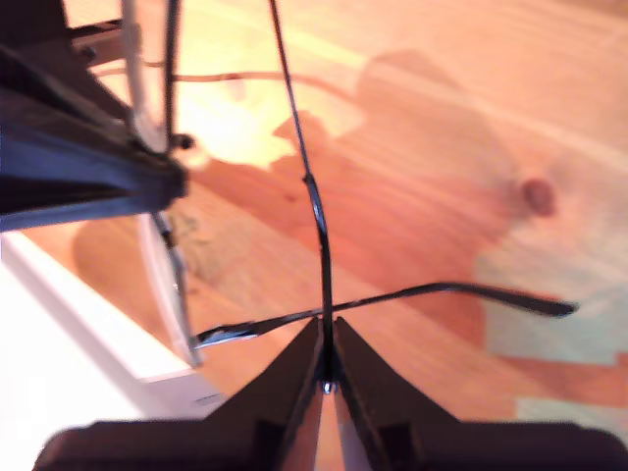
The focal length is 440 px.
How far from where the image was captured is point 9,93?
10.2 centimetres

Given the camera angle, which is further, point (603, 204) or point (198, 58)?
point (198, 58)

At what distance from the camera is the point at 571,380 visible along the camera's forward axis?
0.17 metres

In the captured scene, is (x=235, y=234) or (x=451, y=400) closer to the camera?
(x=451, y=400)

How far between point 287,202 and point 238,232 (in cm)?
3.2

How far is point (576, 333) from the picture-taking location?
172 millimetres

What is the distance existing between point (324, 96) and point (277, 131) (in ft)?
0.10

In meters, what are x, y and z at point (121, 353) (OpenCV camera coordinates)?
(-0.117, 0.068, 0.261)

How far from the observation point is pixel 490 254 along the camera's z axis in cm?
18.6

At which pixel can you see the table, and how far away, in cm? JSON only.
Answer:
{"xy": [442, 148], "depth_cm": 19.6}

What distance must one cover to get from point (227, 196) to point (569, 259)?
0.16 metres

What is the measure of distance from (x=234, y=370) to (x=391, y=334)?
8.5cm

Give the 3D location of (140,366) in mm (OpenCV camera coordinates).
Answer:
(-102, 73, 254)

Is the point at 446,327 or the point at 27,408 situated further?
the point at 27,408

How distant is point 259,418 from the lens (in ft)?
0.25

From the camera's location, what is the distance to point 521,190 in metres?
0.18

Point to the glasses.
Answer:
[320,211]

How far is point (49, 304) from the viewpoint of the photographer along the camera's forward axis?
0.907 feet

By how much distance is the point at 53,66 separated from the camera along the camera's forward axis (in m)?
0.12
